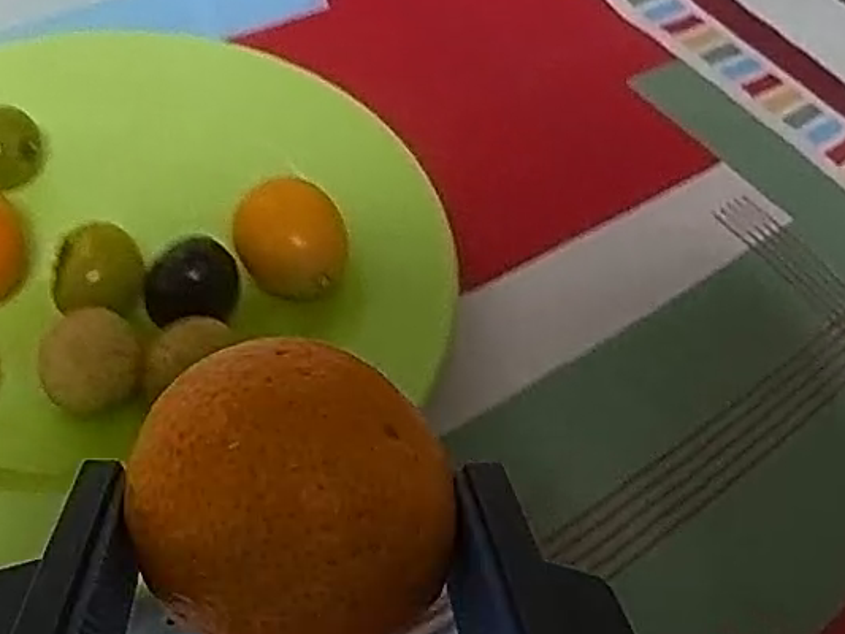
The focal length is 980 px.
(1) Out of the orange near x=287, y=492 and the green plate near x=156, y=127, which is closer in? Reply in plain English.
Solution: Out of the orange near x=287, y=492 and the green plate near x=156, y=127, closest to the camera is the orange.
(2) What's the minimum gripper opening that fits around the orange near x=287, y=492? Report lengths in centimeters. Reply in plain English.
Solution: To fit around the orange near x=287, y=492, the fingers should spread 3.7 centimeters.
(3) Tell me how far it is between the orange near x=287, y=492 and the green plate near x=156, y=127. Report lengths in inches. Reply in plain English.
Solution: The direct distance between the orange near x=287, y=492 and the green plate near x=156, y=127 works out to 9.8 inches.
